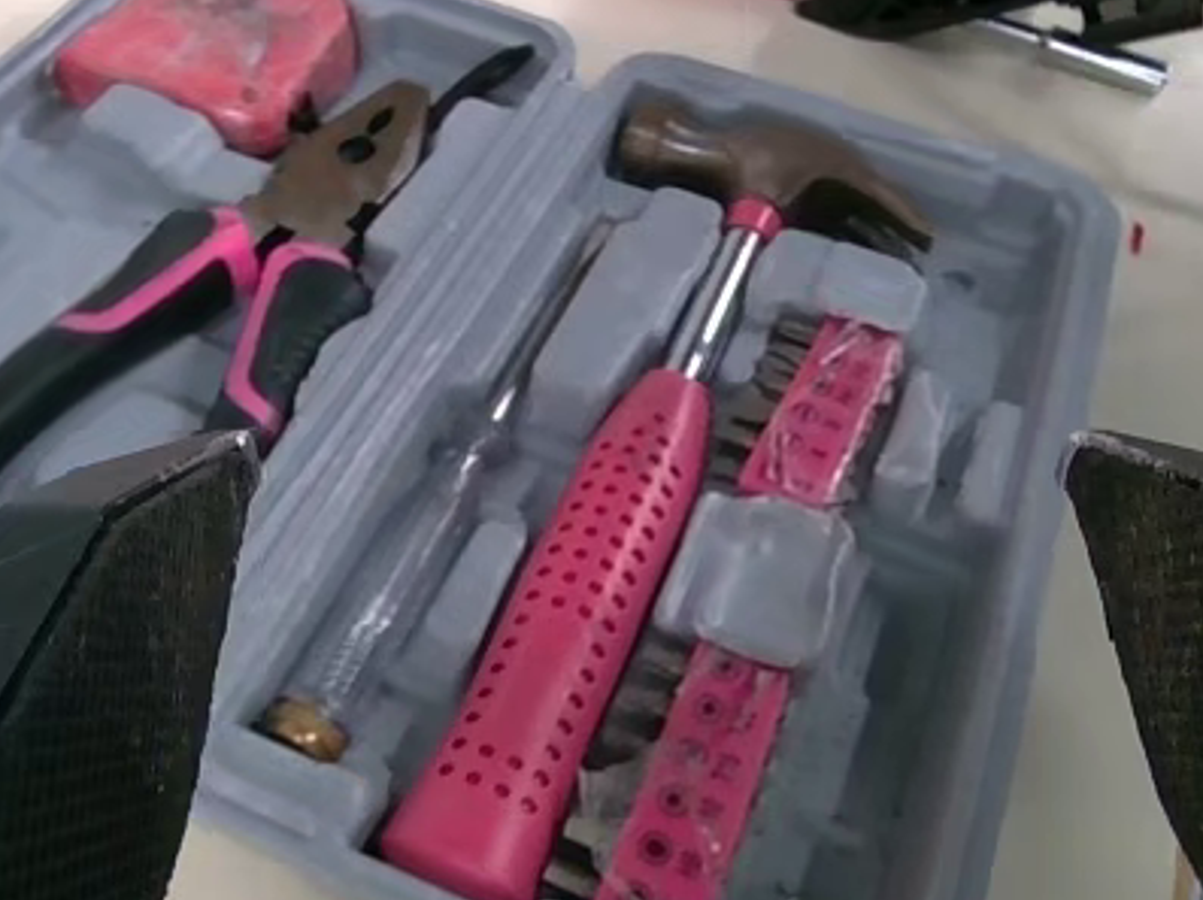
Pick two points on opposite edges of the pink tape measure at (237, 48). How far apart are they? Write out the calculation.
True size ≈ 6.1 cm
Edge pixels: (107, 12), (349, 80)
Apparent size = √((349 − 107)² + (80 − 12)²) = 251 px
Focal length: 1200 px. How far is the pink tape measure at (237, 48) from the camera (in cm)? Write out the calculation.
Depth = focal length × true size / apparent size = 1200 × 6.1 / 251 = 29.2 cm
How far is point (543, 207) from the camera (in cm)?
25.2
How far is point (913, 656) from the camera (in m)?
0.20
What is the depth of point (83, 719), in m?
0.07
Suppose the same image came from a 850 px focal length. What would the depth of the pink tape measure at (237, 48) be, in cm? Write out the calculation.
Depth = focal length × true size / apparent size = 850 × 6.1 / 251 = 20.7 cm
